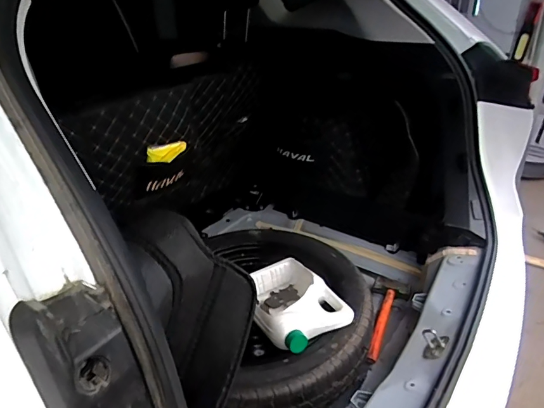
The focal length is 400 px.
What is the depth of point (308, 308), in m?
1.018
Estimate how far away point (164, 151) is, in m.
1.103
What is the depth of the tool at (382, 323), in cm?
119.4
